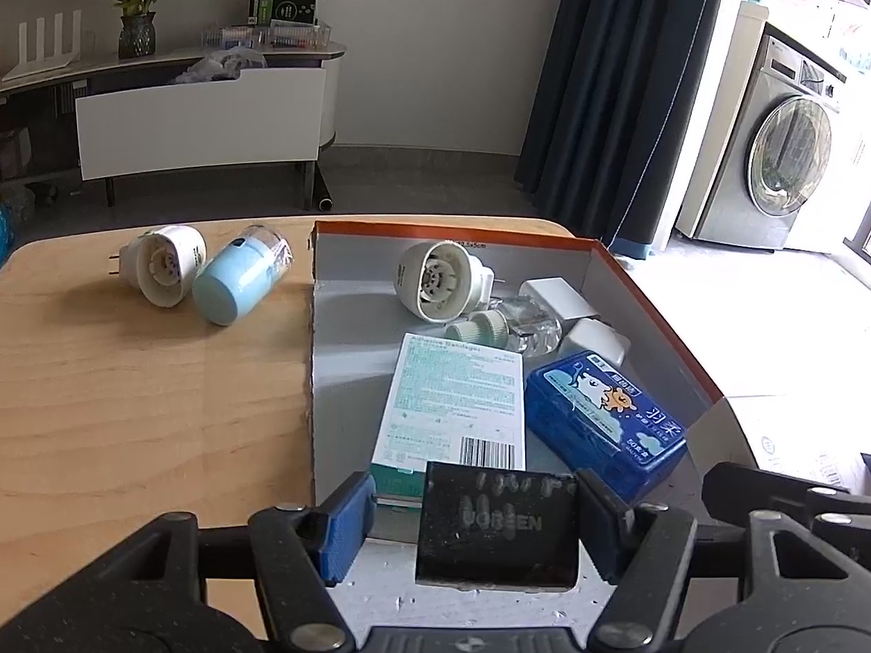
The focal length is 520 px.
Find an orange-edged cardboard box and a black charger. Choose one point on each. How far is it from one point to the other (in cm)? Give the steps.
Orange-edged cardboard box: pixel (656, 313), depth ~ 34.7 cm
Black charger: pixel (496, 531), depth ~ 13.0 cm
Difference in the image plane ~ 14.4 cm
Depth difference = 34.7 - 13.0 = 21.7 cm
Straight-line distance = sqrt(difference in the image plane**2 + depth difference**2) = sqrt(14.4**2 + 21.7**2) = 26.0 cm
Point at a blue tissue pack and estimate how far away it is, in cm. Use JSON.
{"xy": [605, 424], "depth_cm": 26.7}
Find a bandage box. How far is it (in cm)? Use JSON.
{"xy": [455, 403], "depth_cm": 26.1}
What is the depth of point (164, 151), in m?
0.97
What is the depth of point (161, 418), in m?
0.25
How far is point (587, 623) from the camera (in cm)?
21.0
